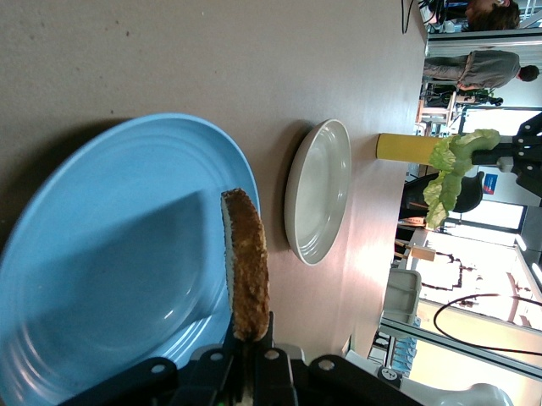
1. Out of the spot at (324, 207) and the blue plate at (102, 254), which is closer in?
blue plate at (102, 254)
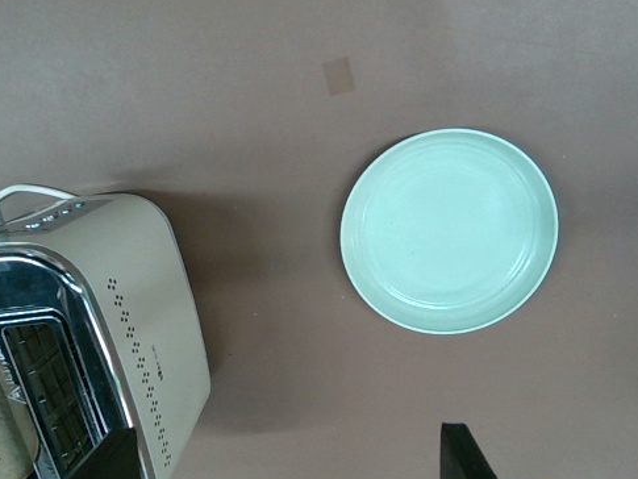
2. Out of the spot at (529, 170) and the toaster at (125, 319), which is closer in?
toaster at (125, 319)
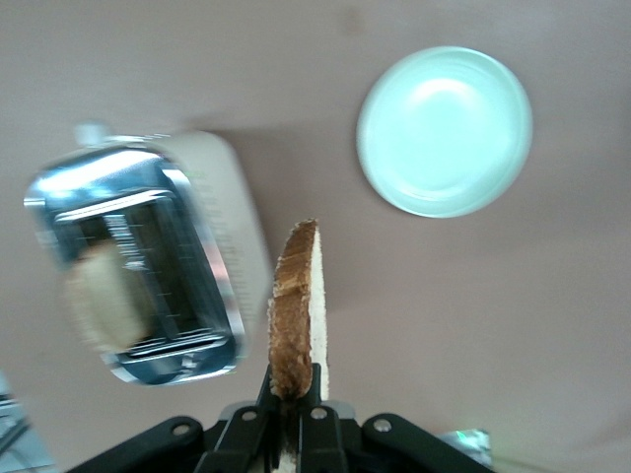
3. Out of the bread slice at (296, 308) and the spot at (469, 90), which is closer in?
bread slice at (296, 308)
